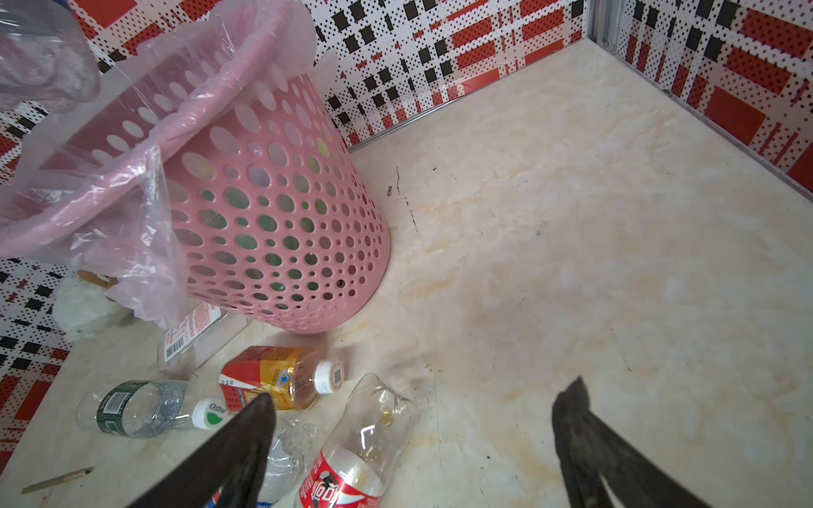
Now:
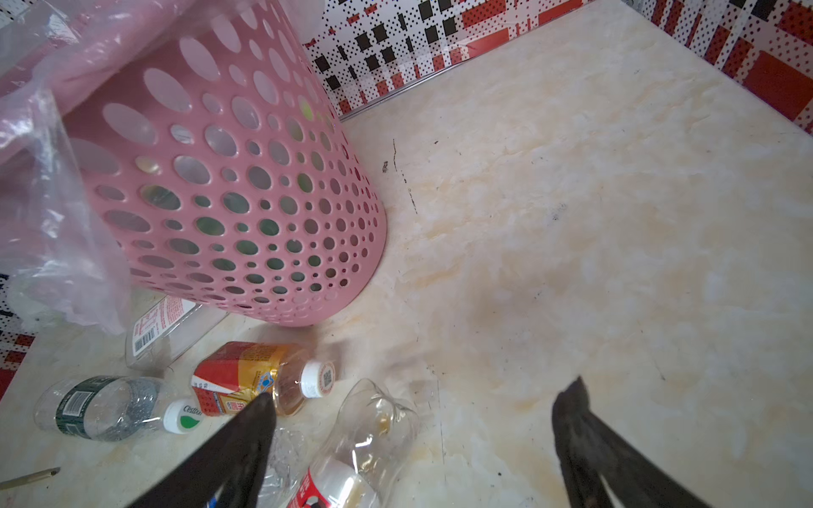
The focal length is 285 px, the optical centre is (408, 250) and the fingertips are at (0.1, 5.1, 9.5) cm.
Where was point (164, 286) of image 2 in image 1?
[205, 292]
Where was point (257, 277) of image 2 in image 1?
[279, 285]
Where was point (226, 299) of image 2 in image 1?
[252, 304]
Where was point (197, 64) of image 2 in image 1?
[245, 122]
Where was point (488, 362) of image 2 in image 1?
[478, 360]
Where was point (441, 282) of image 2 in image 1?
[438, 291]
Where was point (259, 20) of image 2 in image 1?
[289, 84]
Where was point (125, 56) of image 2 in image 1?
[205, 120]
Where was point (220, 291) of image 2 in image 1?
[248, 298]
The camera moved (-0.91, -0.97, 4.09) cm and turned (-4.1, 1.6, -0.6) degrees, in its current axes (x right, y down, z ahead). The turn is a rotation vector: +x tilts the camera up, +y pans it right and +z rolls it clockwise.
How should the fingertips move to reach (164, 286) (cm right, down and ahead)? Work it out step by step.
Match in image 1: (205, 292)
Lens distortion: small
Corrected for the turn = (205, 292) rotated by (4.1, -1.6, 0.6) degrees = (194, 270)
Disparity in x = 194 - 164 = 30 px
Pixels from centre = 194 - 408 = -214 px
Depth = (focal length * move right - pixels from centre * move ahead) / disparity = (285 * (-0.91) - (-214) * 4.09) / 30 = (-259.35 - (-875.26)) / 30 = 615.91 / 30 = 20.5 cm
Right of the camera: about -17.6 cm
Down from the camera: about 2.4 cm
Offset = (right, down, depth) - fingertips = (-17.6, 2.4, 20.5) - (0.1, 5.1, 9.5) = (-17.7, -2.7, 11.0) cm
Between the fingers? no
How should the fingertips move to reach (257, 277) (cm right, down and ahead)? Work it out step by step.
Match in image 1: (279, 285)
Lens distortion: small
Corrected for the turn = (279, 285) rotated by (4.1, -1.6, 0.6) degrees = (270, 263)
Disparity in y = 263 - 277 = -14 px
Pixels from centre = 263 - 250 = 13 px
Depth = (focal length * move down - pixels from centre * move ahead) / disparity = (285 * (-0.97) - 13 * 4.09) / (-14) = (-276.45 - 53.17) / (-14) = -329.62 / (-14) = 23.5 cm
Right of the camera: about -12.5 cm
Down from the camera: about 2.0 cm
Offset = (right, down, depth) - fingertips = (-12.5, 2.0, 23.5) - (0.1, 5.1, 9.5) = (-12.6, -3.1, 14.0) cm
Between the fingers? no
